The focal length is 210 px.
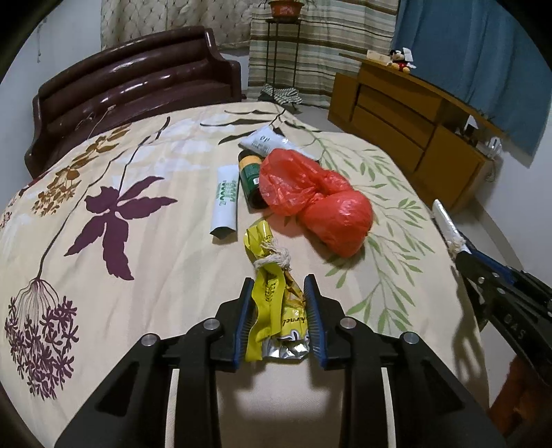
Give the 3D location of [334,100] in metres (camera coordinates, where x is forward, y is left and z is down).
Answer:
(1.524, -0.476, -1.133)

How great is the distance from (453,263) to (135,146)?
1.455 ft

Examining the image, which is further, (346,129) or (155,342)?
(346,129)

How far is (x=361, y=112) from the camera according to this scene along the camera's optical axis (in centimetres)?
132.7

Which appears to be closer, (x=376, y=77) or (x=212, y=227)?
(x=212, y=227)

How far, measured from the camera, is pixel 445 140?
805mm

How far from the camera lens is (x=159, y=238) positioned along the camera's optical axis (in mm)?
149

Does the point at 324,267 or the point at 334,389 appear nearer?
the point at 334,389

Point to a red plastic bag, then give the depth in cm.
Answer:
(317, 200), 14.6 cm

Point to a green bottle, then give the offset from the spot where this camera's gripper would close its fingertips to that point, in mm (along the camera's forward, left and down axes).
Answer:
(250, 175), offset (39, 24, -81)

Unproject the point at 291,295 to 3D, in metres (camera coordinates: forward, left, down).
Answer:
(0.116, -0.007, 0.036)

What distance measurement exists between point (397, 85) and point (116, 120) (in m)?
1.878

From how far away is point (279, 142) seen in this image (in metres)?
0.200

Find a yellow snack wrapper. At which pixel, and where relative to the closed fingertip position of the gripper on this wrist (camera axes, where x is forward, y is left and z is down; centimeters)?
(272,296), offset (-2.1, 0.3, 0.0)

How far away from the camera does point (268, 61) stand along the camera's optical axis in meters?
1.536

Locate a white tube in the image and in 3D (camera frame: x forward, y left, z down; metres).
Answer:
(226,203), at (0.161, 0.041, -0.022)

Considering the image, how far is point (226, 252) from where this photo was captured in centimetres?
14.7

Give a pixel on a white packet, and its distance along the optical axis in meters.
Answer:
(264,139), 0.210 meters

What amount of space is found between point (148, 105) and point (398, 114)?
5.719 feet

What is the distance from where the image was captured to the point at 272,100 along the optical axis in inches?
65.57

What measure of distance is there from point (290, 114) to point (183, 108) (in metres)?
1.348

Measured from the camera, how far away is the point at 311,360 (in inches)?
4.14
